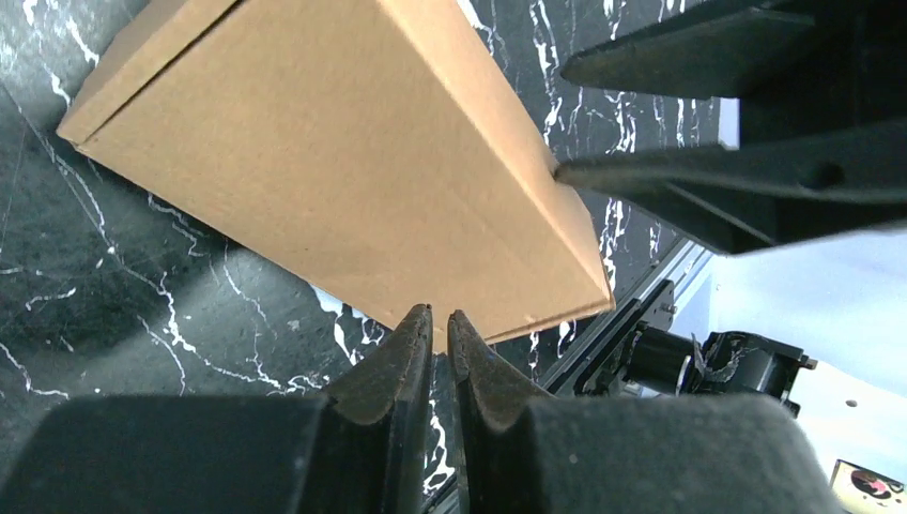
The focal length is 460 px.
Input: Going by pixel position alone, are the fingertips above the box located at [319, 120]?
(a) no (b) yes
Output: (a)
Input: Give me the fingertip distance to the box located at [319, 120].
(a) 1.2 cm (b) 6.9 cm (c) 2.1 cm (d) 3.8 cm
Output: (b)
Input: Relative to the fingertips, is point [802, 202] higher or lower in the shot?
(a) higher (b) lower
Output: (a)
